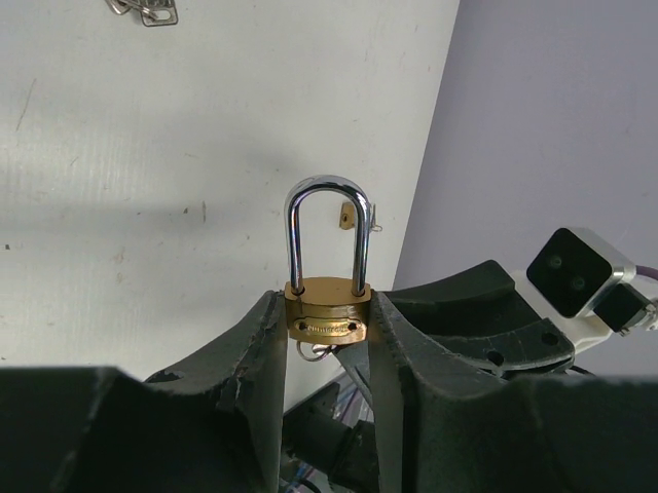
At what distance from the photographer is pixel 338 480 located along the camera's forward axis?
455 mm

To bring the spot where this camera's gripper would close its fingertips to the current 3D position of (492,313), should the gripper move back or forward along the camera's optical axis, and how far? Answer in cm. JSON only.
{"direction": "forward", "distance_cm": 7.3}

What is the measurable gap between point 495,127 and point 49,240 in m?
0.670

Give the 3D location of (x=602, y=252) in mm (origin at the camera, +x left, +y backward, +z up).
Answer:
(-151, -220, -1)

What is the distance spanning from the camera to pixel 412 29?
521 mm

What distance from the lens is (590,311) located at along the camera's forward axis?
0.741 ft

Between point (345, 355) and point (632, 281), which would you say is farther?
point (632, 281)

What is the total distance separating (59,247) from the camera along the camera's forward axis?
202 millimetres

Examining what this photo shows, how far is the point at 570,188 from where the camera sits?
635mm

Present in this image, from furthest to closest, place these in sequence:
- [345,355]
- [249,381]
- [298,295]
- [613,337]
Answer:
[613,337]
[345,355]
[298,295]
[249,381]

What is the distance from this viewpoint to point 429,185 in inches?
28.77

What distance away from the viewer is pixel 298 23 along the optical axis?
1.046ft

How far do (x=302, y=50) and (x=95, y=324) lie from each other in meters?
0.258

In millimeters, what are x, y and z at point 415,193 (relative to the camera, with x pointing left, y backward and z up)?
(-159, -742, 105)

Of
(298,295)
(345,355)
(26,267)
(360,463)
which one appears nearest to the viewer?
(298,295)

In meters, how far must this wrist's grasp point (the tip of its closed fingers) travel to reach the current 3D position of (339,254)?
0.348

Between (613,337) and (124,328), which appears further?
(613,337)

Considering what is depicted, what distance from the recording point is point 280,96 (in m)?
0.323

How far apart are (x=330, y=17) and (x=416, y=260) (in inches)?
18.91

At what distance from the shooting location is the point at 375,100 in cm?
47.5

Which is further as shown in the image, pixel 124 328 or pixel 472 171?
pixel 472 171

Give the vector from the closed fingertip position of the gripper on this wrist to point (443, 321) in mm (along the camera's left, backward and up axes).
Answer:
(-60, -64, -20)

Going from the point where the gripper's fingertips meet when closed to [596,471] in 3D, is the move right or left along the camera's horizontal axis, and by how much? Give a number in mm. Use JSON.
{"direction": "right", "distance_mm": 19}

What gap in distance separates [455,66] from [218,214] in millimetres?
587

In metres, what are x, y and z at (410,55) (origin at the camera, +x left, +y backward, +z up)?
(-0.109, -0.536, 0.261)

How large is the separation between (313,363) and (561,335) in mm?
358

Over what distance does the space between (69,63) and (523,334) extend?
0.834 ft
